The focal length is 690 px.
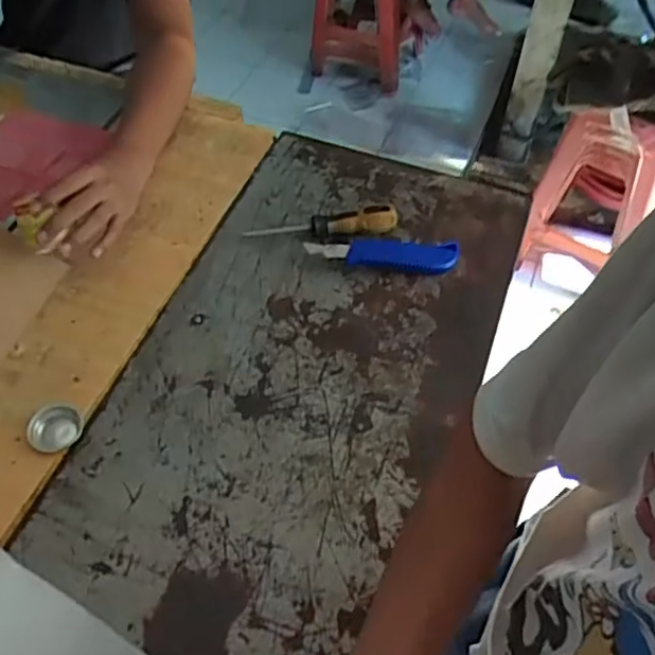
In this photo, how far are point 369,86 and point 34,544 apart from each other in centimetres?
206.3

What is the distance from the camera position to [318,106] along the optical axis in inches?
90.32

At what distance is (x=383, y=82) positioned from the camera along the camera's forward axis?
2.343 metres

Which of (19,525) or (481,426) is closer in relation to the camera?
(481,426)

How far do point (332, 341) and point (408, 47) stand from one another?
1850 millimetres

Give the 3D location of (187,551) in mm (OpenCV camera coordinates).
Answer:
(-120, 192, 594)

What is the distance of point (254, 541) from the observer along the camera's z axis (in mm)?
599

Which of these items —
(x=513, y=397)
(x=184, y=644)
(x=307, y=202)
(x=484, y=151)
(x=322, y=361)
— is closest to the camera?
(x=513, y=397)

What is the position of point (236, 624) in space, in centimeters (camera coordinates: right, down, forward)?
(-7.3, 23.9, 55.7)

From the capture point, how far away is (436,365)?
711 mm

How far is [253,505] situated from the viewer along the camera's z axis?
2.032 feet

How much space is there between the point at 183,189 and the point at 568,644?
66.1cm

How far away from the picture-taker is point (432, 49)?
2.330 meters

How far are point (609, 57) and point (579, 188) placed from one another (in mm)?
484

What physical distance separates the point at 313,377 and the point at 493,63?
2014 mm

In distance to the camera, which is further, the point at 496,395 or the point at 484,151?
the point at 484,151

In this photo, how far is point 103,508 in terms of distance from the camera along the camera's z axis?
614 mm

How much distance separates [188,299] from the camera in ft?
2.489

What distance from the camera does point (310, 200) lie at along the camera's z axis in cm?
85.8

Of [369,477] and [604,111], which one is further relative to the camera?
[604,111]

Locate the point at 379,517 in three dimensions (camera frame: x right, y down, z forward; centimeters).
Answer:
(4.7, 16.9, 61.6)

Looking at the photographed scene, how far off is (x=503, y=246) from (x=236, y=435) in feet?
1.245

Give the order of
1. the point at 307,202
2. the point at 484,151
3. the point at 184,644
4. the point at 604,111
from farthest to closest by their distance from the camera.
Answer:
the point at 484,151 → the point at 604,111 → the point at 307,202 → the point at 184,644
